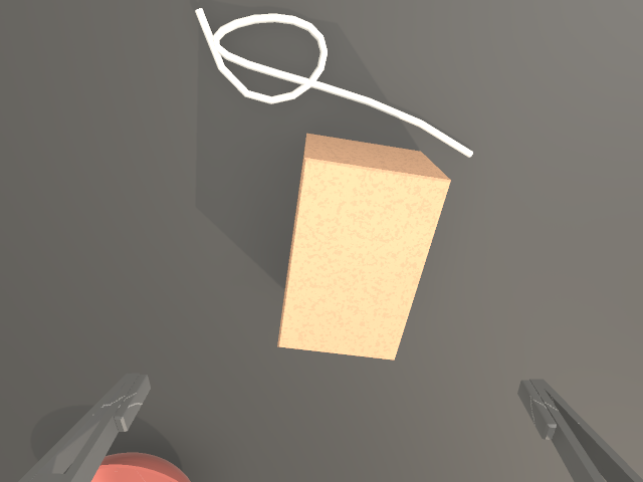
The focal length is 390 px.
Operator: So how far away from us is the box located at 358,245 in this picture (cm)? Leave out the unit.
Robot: 14.7
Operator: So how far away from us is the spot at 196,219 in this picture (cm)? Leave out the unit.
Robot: 19.1
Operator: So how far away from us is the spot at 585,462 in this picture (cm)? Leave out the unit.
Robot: 7.8
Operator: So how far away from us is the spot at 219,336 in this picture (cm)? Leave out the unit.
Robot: 22.3
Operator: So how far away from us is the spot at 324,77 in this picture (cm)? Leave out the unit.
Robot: 16.3
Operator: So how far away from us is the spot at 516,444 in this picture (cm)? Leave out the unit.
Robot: 26.7
